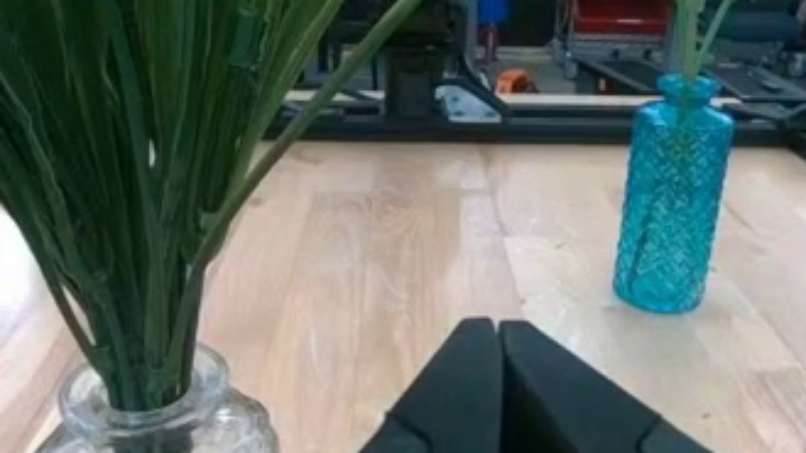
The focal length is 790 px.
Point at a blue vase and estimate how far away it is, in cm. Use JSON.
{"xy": [679, 150], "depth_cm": 43.2}
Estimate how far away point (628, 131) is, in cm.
75.9
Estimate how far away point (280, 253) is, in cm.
52.9
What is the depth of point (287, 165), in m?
0.69
